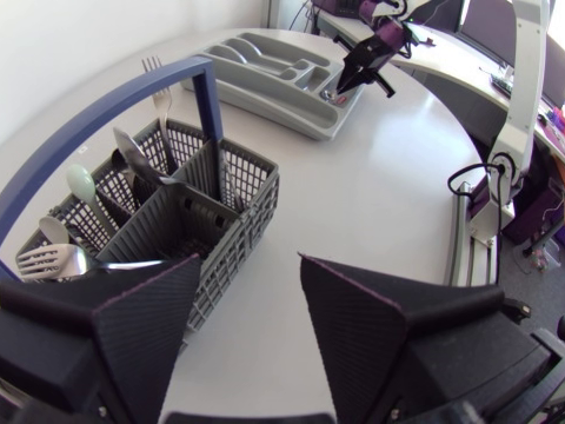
The camera is separated from pixel (236,309) by 27.5 cm.
Between pixel (140,42) and the basket at (178,201), the one that comes first in depth is the basket at (178,201).
The distance separating the basket at (178,201) and pixel (254,223) is roughly 7.6 cm.
For pixel (254,223) versus pixel (160,190), the deeper object is pixel (254,223).
Pixel (449,88) lies at roughly 167.0 cm from the camera.
Measured from the camera, pixel (438,45) is 112.8 cm away.
The distance between the lens and pixel (121,47) is 55.4 cm.
From pixel (121,47) to pixel (438,45) it is 157.3 cm.
